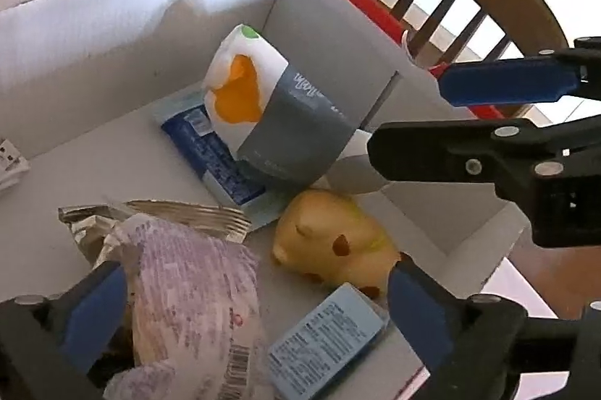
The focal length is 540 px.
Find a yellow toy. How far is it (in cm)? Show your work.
Pixel: (326, 239)
Edges: (322, 282), (353, 201)
Apparent size = √((353 − 322)² + (282 − 201)²) = 87 px
True size ≈ 4.6 cm
Depth = focal length × true size ÷ apparent size = 540 × 4.6 ÷ 87 = 28.6 cm
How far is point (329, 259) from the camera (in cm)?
27.4
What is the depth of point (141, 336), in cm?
18.9
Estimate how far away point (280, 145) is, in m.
0.280
